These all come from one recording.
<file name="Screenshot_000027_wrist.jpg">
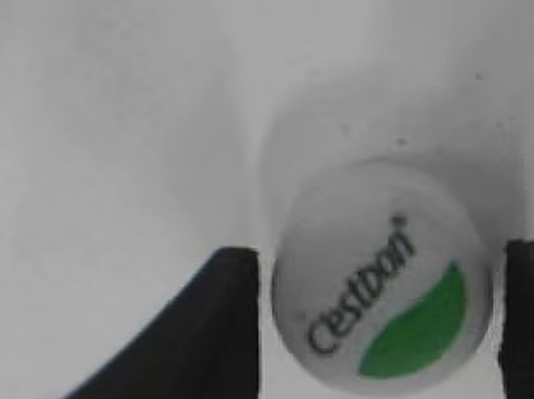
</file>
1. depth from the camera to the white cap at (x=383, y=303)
0.109 metres
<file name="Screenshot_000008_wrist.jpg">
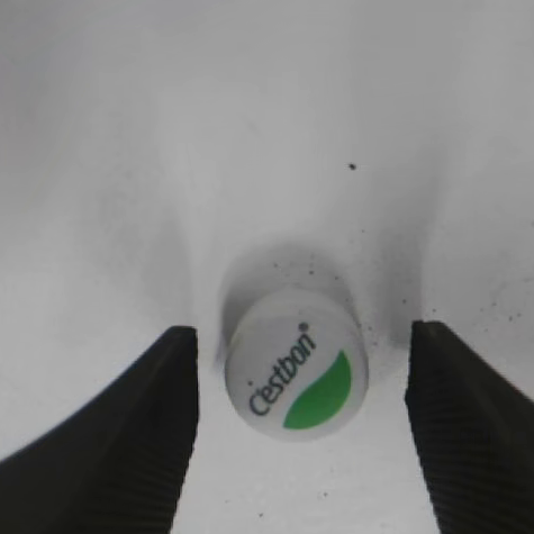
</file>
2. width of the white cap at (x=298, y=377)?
0.029 metres
